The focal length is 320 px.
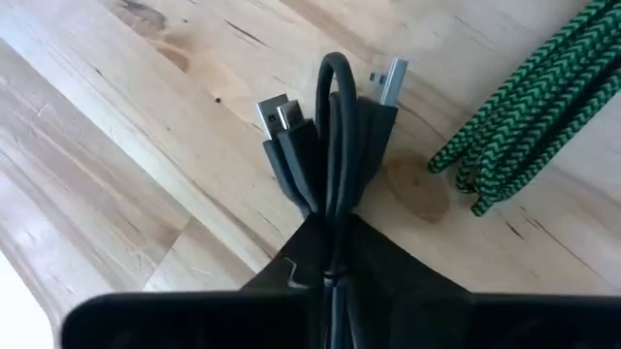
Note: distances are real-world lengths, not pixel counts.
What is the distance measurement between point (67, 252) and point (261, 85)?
0.115m

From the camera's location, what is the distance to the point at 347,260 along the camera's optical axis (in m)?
0.089

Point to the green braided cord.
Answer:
[524,108]

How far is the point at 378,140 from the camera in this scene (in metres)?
0.093

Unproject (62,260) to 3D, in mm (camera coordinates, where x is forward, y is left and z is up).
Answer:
(139, 112, -37)

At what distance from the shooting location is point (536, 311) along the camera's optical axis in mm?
35

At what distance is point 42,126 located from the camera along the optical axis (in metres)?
0.135

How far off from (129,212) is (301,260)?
9.3 cm

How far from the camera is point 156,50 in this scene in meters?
0.119

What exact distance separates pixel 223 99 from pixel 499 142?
0.091m

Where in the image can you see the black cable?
(330, 145)

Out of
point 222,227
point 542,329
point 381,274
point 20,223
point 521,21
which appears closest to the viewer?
point 542,329

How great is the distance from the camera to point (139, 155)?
125 mm

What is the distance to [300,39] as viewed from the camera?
10.7 centimetres

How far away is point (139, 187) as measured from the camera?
0.415ft

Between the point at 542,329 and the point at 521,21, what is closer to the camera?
the point at 542,329

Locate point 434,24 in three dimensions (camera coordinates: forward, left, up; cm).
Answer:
(9.7, -3.8, 4.7)

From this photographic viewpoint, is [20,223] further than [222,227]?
Yes

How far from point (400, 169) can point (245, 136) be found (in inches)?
2.18
